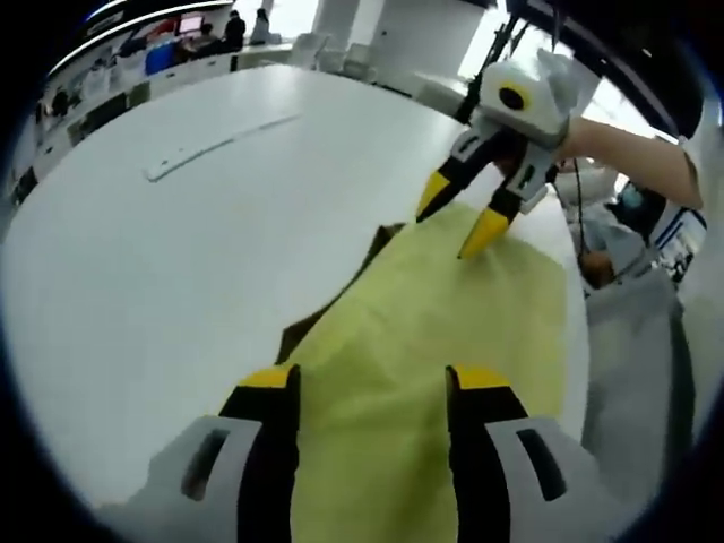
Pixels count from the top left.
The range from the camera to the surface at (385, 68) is 341.6 cm.
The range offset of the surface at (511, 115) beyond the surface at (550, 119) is 2.3 cm.
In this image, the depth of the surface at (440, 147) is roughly 40.4 cm.
